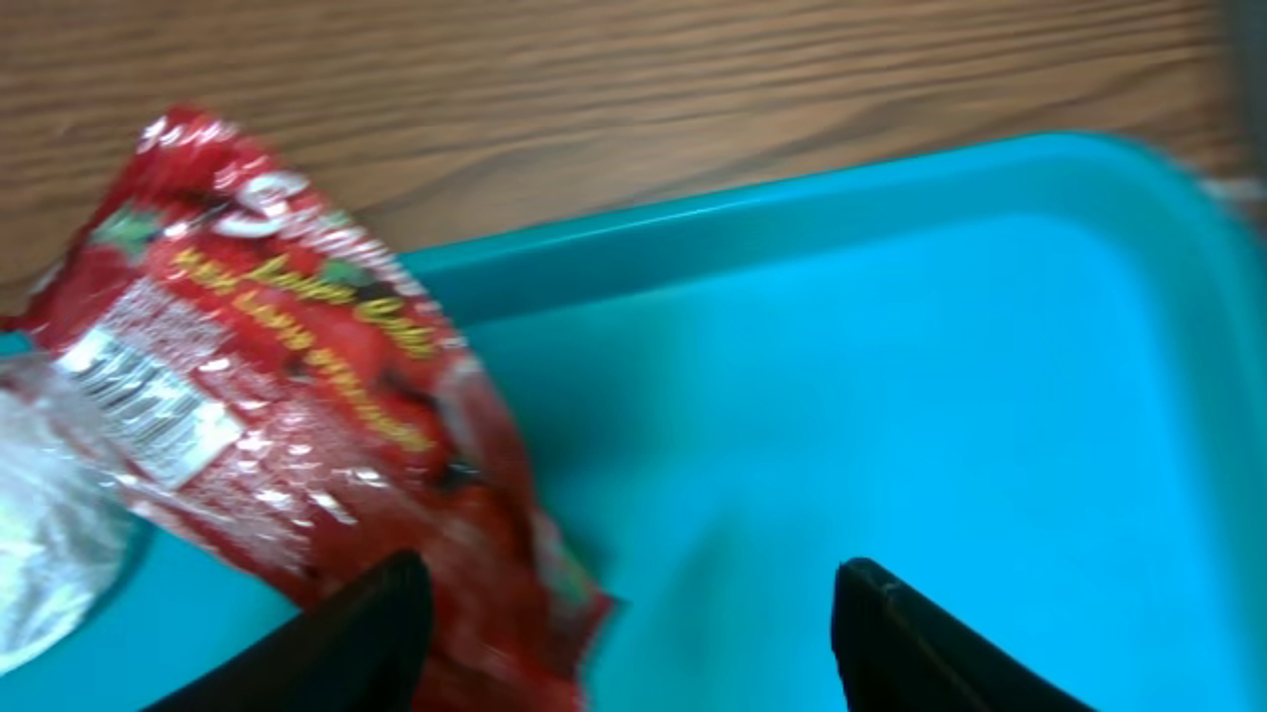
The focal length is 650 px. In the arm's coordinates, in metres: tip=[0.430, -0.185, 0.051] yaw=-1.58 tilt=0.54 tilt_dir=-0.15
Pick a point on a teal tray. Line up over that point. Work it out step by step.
Teal tray: pixel (903, 362)
Going straight down, the gripper lands at: (609, 517)
Gap right in the picture ≈ 0.075 m
Gap up in the picture ≈ 0.039 m
Picture right, in the arm's axes = (cos(yaw), sin(yaw)) = (cos(-1.58), sin(-1.58)) = (-0.009, -1.000)
Picture up, in the arm's axes = (-sin(yaw), cos(yaw)) = (1.000, -0.009)
Move = gap right × picture right + gap up × picture up = 0.075 × (-0.009, -1.000) + 0.039 × (1.000, -0.009) = (0.038, -0.075) m
Goal = tip + move = (0.430, -0.185) + (0.038, -0.075) = (0.468, -0.260) m
Distance to move = √(0.038² + (-0.075)²) = 0.084 m
Lined up already (within 0.02 m)? 0.084 ≥ 0.02, so no
